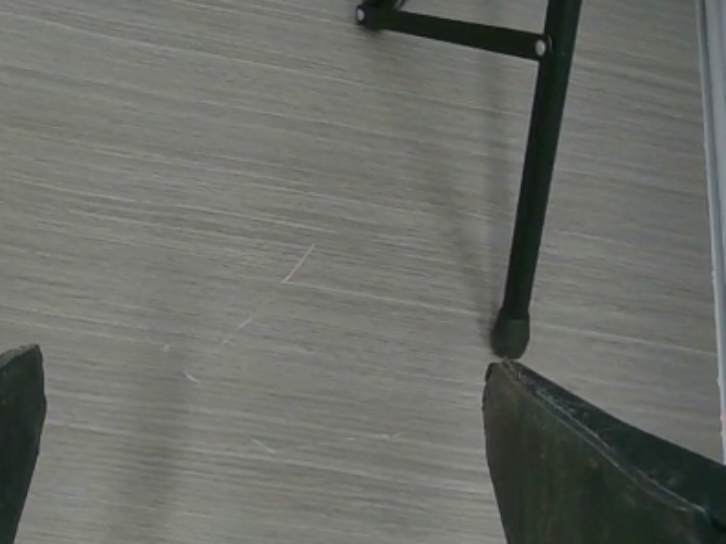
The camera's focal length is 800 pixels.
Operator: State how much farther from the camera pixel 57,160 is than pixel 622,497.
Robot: 303 mm.
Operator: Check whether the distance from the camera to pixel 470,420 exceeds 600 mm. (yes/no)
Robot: No.
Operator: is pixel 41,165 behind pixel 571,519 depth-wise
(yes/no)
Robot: Yes.
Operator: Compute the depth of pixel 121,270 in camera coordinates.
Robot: 386 mm.
